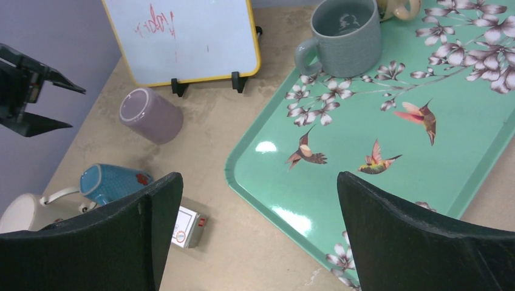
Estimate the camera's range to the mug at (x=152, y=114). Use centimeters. 47.4 centimeters
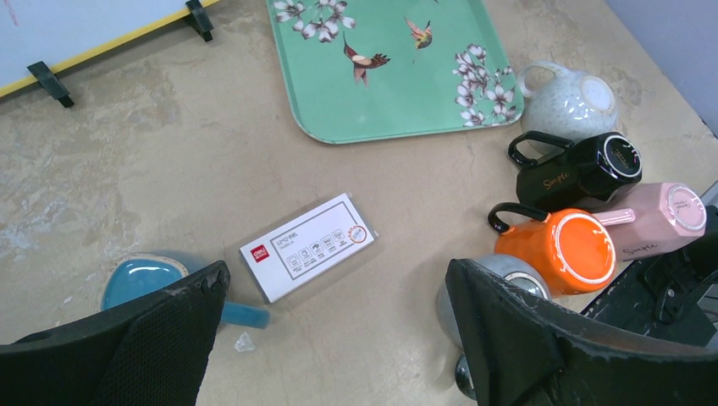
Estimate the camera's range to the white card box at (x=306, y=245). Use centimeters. 32.7 centimeters
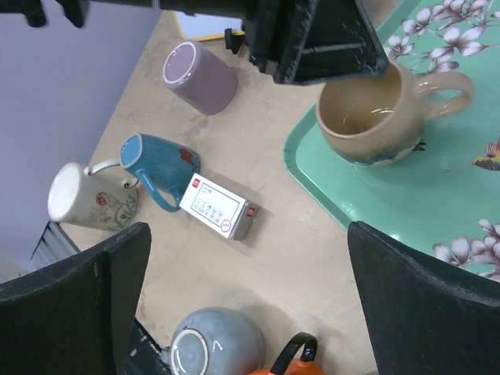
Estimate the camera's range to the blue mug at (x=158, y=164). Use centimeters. 48.8 centimeters
